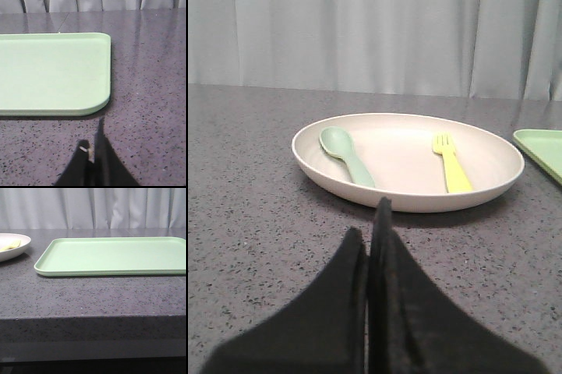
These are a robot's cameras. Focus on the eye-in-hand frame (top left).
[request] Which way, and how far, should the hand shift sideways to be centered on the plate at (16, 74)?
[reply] Maybe 11 cm left.
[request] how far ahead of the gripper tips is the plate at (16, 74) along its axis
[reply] Approx. 26 cm.
